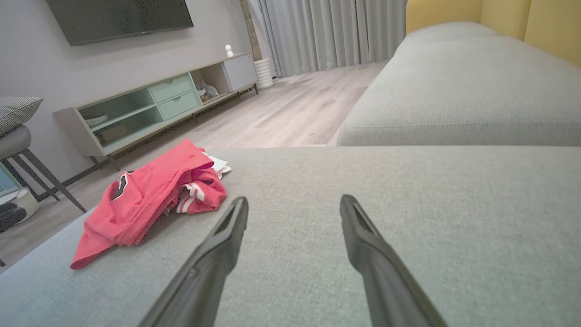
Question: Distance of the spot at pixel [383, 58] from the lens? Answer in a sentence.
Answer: The distance between the lens and the spot at pixel [383, 58] is 3.208 m.

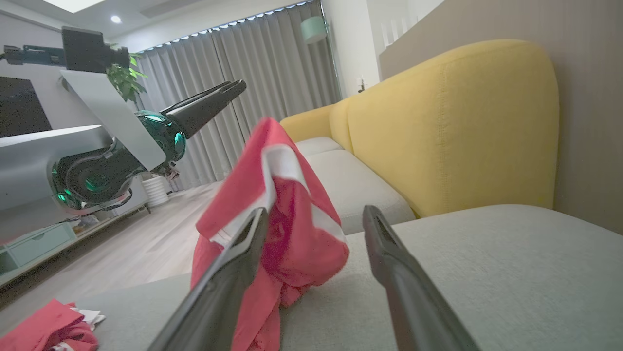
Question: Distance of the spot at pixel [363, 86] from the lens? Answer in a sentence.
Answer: The distance between the lens and the spot at pixel [363, 86] is 2.157 m.

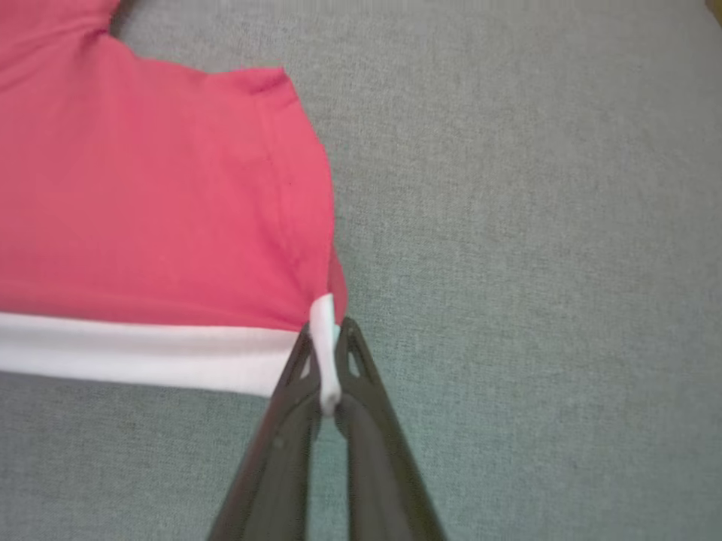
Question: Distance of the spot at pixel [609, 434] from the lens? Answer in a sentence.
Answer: The distance between the lens and the spot at pixel [609, 434] is 0.191 m.

